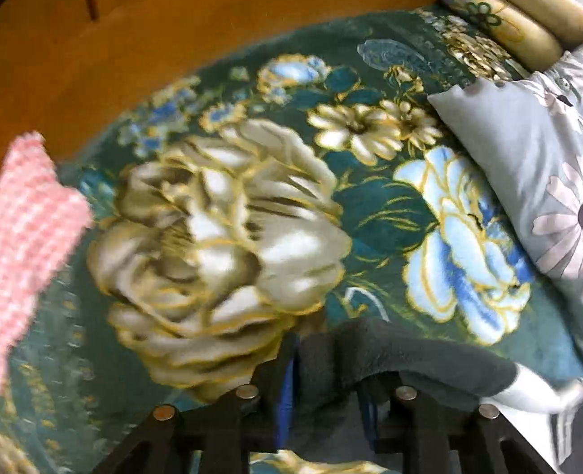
How much more distant from the viewpoint is the surface at (x=501, y=63) than the surface at (x=133, y=193), in m?
=> 0.176
Is the surface at (x=475, y=201) out past 0.11 metres from the camera? (Y/N)
=> Y
The surface at (x=501, y=63) is how far from the blanket at (x=226, y=221), in m?
=> 0.687
Camera-to-blanket at (x=226, y=221) range, in m?
=> 0.217
Less than 0.08 metres from the camera: is that where the surface at (x=357, y=276) is? (Y/N)
=> N
I wonder if the surface at (x=127, y=299) is further away from the camera than the surface at (x=111, y=186). (Y/N)
=> N
What distance separates the surface at (x=282, y=315) from the camera, in m?
=> 0.196
